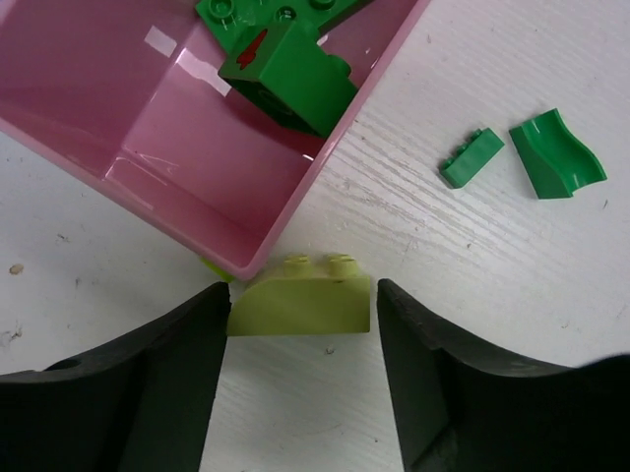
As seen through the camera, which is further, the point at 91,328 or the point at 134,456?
the point at 91,328

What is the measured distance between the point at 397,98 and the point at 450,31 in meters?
0.034

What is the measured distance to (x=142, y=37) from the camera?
12.2 centimetres

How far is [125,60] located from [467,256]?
0.468ft

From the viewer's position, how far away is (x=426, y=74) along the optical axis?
15.4 centimetres

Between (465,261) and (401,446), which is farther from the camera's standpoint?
(465,261)

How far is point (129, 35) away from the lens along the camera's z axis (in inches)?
4.58

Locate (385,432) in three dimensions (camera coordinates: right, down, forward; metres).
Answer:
(0.029, 0.082, 0.164)

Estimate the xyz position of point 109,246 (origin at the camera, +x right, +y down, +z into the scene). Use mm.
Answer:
(-82, 3, 154)

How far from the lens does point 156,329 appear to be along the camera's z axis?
0.313 ft

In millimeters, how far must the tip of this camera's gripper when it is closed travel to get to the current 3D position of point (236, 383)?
50

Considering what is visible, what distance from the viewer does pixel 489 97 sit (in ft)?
0.510

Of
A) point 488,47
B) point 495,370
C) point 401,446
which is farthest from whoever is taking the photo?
point 488,47

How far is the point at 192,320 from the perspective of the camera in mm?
103

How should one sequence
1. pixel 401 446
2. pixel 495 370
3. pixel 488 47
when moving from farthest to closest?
pixel 488 47 → pixel 401 446 → pixel 495 370

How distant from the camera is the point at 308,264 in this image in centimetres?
14.2

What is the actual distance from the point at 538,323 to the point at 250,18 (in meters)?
0.165

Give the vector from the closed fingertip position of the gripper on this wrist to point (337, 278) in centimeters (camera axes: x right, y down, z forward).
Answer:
(1.2, -0.6, -2.2)

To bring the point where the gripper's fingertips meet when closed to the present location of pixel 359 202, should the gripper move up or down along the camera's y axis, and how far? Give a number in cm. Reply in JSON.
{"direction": "up", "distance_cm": 3.4}

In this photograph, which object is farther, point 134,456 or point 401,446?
point 401,446

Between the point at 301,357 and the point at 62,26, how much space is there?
0.435 ft

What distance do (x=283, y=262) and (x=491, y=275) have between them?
0.283 ft

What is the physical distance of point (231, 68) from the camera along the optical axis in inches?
4.76

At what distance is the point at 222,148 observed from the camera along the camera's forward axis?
0.492 ft

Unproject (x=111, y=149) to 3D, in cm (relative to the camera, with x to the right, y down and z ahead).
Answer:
(-7.5, -3.3, 14.2)

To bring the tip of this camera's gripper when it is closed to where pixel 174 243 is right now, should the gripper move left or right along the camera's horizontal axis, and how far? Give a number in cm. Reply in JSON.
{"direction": "left", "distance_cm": 5.1}

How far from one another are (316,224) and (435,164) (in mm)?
54
